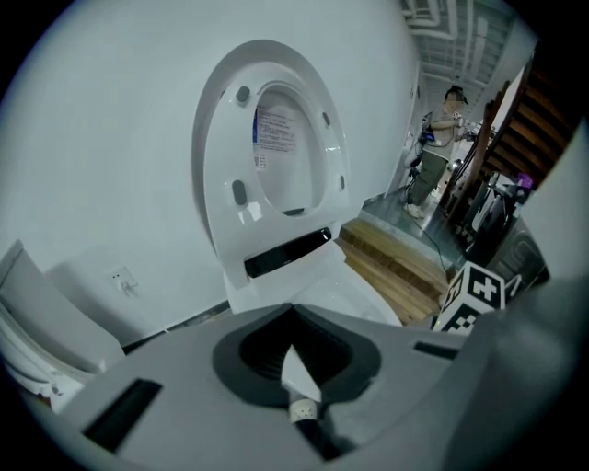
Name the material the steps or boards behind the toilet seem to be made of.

Wood

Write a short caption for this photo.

Gripper-mounted view of a toilet with its seat raised

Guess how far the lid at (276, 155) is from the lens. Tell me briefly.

Around 310 millimetres.

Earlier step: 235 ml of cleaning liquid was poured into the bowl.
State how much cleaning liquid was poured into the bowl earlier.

235 ml of cleaning liquid was poured into the bowl.

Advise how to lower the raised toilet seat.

Hold it by the edge and lower it slowly so it doesn't slam.

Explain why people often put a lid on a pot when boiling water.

A lid traps heat, so the water boils sooner and uses less energy.

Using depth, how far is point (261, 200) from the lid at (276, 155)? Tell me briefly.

About 156 millimetres apart.

